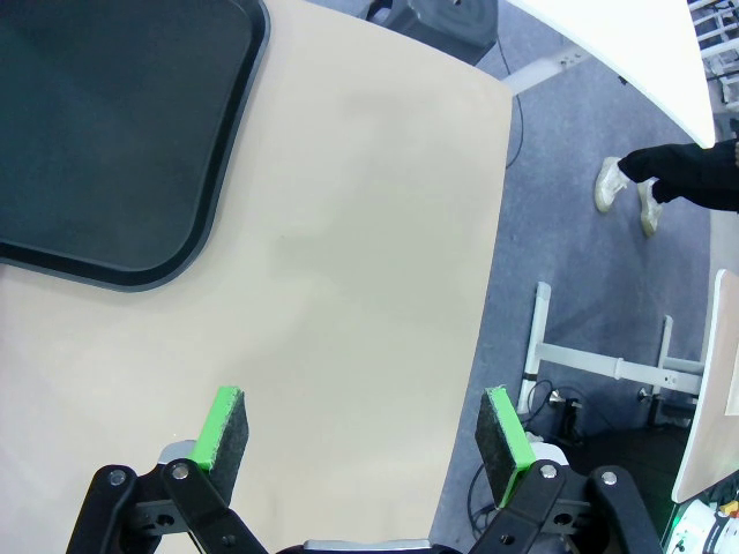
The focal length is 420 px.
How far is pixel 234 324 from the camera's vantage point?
29.8 centimetres

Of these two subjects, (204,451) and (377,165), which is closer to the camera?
(204,451)

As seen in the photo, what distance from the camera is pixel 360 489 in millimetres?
336

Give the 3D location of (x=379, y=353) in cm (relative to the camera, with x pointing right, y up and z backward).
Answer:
(0.7, -5.6, -33.8)

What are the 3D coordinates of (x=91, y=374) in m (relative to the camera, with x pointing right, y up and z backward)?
(-0.209, -0.067, -0.260)

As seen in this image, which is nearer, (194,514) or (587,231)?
(194,514)

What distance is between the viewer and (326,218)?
1.051ft

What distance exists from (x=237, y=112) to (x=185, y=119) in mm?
41

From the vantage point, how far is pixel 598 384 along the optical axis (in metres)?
1.567

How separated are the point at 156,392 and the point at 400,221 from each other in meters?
0.237

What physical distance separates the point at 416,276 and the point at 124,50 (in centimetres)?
31.1

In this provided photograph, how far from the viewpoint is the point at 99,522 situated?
6.6cm

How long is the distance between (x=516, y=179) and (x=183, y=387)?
132.8 cm

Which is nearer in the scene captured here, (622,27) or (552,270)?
(622,27)

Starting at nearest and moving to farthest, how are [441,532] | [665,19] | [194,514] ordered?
1. [194,514]
2. [665,19]
3. [441,532]

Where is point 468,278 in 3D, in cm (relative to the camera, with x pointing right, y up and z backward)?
(8.7, 0.6, -36.6)

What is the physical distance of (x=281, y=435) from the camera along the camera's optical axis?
0.312 meters

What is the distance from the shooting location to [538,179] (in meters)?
1.392

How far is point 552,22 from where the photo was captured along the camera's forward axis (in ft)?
1.366

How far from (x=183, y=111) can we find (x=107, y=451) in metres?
0.271

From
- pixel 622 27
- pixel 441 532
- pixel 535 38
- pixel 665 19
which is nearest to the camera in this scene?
pixel 622 27

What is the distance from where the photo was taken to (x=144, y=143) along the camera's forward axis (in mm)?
268

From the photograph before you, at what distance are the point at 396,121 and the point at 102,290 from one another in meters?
0.273
